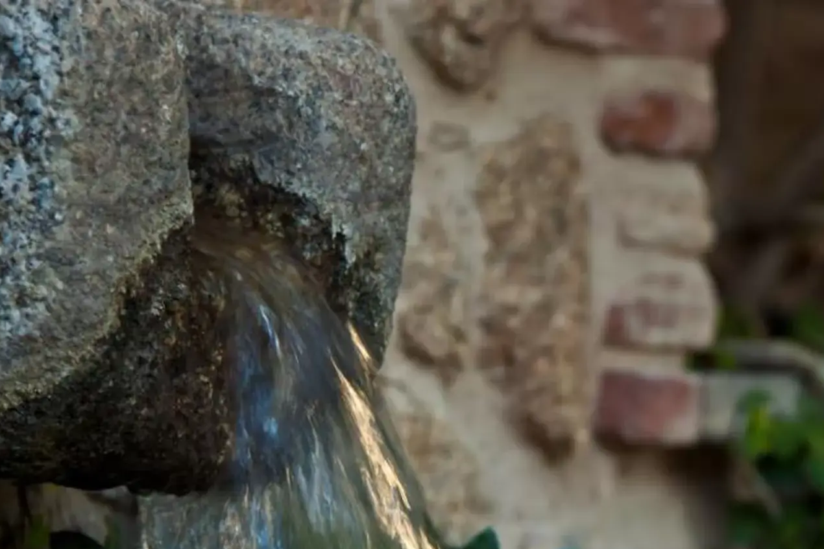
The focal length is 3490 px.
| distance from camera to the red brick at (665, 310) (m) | 2.97 |
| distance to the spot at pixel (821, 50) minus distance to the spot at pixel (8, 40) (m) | 1.69 |
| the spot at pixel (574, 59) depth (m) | 2.88 |
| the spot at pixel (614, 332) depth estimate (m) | 2.94 |
